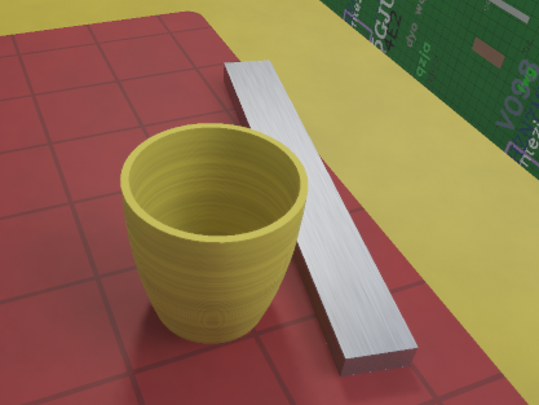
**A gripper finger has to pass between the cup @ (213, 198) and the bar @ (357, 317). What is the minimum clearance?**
0.016m.

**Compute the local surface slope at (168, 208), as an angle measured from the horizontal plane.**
82°.

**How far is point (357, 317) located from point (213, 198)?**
0.083m.

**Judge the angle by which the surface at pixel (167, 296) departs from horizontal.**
81°.

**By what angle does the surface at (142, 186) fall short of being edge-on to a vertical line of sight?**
3°.

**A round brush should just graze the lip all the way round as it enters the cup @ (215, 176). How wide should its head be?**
0.065m.

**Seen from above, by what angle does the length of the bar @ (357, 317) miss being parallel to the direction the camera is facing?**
19°.

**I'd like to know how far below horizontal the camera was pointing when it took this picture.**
41°.

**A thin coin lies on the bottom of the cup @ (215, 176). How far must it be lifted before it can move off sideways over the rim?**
0.069m.

